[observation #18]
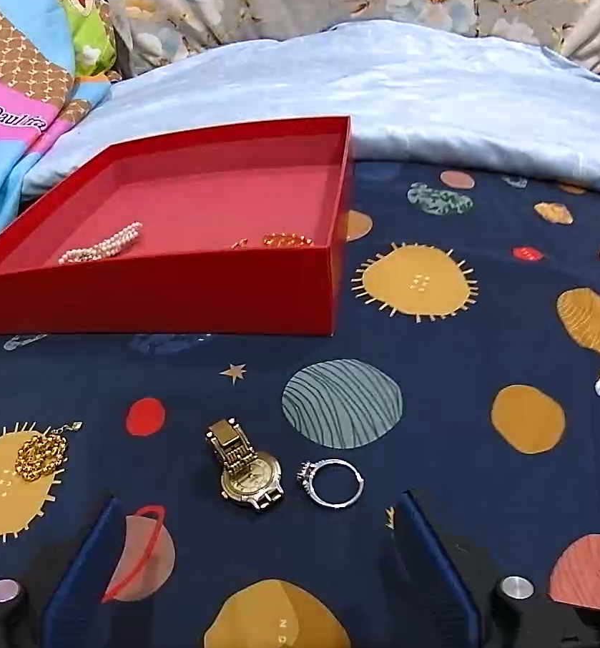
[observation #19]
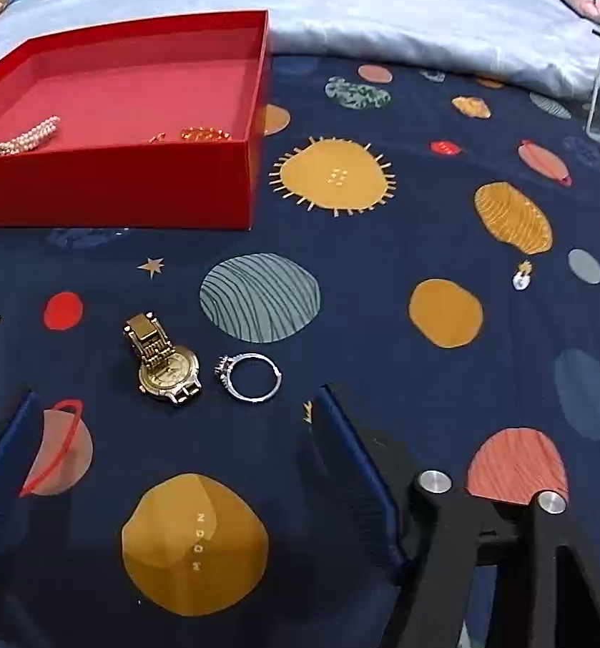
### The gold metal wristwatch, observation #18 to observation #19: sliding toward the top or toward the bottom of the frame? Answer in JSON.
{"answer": "toward the top"}

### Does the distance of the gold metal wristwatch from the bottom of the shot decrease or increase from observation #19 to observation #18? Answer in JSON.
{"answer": "decrease"}

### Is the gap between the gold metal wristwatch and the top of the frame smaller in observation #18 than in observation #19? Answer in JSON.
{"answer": "no"}

